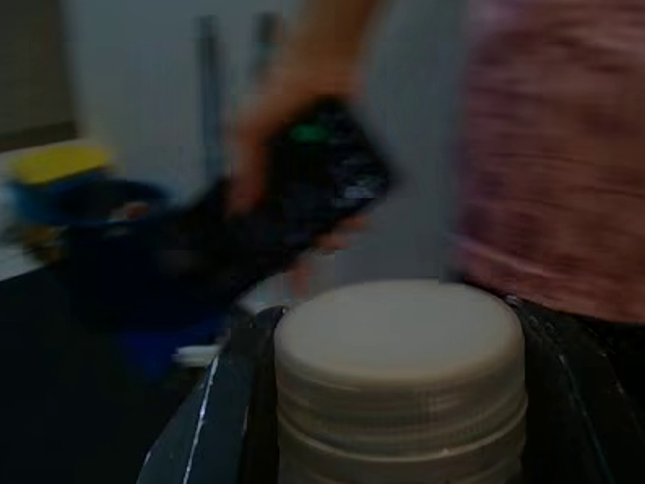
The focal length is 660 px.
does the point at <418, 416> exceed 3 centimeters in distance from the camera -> Yep
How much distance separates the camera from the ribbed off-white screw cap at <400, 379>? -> 8 centimeters
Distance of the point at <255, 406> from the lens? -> 8 centimeters
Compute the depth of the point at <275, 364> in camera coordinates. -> 9 centimeters
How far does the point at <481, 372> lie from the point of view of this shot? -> 8 centimeters
